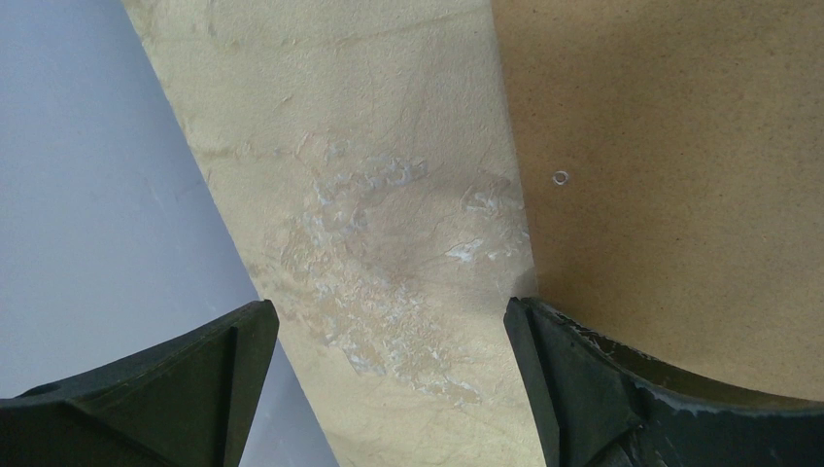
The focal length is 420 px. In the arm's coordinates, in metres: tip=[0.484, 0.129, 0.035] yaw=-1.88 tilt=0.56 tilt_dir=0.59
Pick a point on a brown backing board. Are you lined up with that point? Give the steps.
Brown backing board: pixel (665, 91)
Going straight down, the gripper lands at: (424, 275)
Offset right in the image: about 0.066 m
Offset up in the image: about 0.076 m
Image right, in the arm's axes = (cos(yaw), sin(yaw)) = (cos(-1.88), sin(-1.88)) = (-0.304, -0.953)
Image up, in the arm's axes = (-sin(yaw), cos(yaw)) = (0.953, -0.304)
Move = offset right * image right + offset up * image up = 0.066 * (-0.304, -0.953) + 0.076 * (0.953, -0.304) = (0.052, -0.086) m
New position = tip + move = (0.484, 0.129) + (0.052, -0.086) = (0.536, 0.043) m
Length of the move = sqrt(0.052^2 + (-0.086)^2) = 0.100 m
Lined up (within 0.02 m)? 0.100 >= 0.02, so no
